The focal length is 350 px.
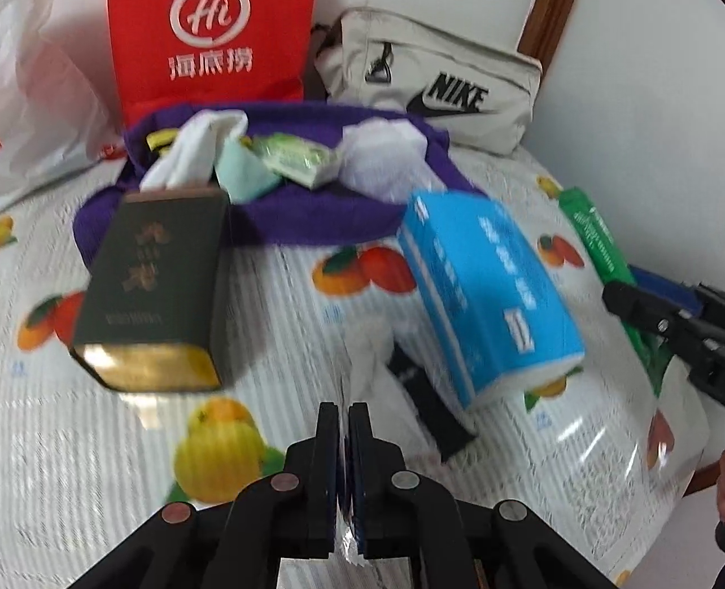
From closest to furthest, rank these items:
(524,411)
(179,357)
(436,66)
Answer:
(179,357) → (524,411) → (436,66)

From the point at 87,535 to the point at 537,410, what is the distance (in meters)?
0.311

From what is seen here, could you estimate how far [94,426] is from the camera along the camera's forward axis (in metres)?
0.152

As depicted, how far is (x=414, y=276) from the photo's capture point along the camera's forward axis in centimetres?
27.8

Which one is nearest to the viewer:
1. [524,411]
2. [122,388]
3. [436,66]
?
[122,388]

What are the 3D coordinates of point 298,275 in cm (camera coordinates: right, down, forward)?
(-4.7, -1.4, 25.4)

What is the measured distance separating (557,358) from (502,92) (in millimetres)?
416

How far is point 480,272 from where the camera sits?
0.706ft

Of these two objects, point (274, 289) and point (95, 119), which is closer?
point (274, 289)

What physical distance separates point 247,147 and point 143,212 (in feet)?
0.377

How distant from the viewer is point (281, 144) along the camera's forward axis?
0.941 feet

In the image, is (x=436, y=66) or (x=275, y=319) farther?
(x=436, y=66)

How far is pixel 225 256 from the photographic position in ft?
0.675

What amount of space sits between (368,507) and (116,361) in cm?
14.8

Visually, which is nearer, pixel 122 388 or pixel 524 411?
pixel 122 388

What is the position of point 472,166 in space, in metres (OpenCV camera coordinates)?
(0.151, -0.175, 0.434)

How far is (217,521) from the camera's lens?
57 mm

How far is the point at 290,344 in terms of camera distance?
219 mm

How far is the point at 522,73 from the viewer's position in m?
0.422

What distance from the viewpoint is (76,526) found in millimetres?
111

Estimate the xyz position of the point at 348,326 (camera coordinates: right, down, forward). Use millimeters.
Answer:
(-9, 22, 238)

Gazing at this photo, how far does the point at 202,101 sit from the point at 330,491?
42.3cm

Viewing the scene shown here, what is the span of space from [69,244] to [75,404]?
15.7 centimetres
